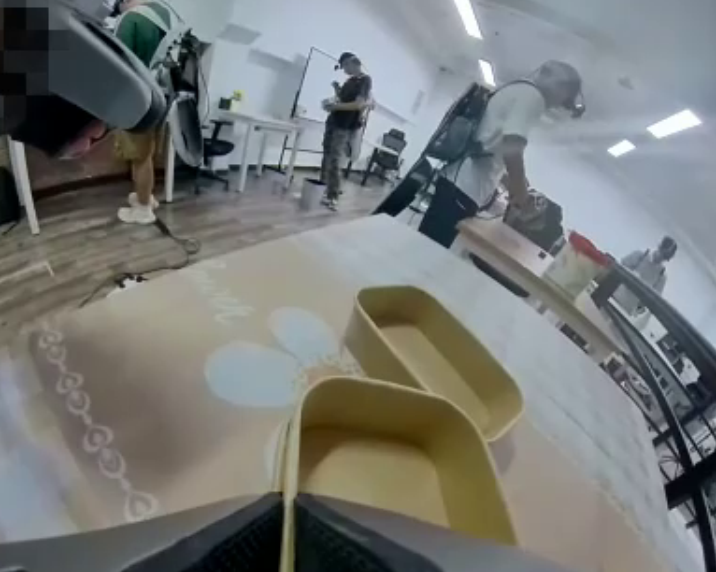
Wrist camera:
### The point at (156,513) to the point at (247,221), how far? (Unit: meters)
roughly 2.429 m

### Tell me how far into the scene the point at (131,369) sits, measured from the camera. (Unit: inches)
roughly 5.8 in

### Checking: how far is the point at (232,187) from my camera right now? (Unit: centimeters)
roughly 285.6 cm

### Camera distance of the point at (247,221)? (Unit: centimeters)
roughly 227.9 cm

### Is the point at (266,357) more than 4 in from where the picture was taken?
yes

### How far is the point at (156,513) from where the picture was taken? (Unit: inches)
roughly 3.5 in

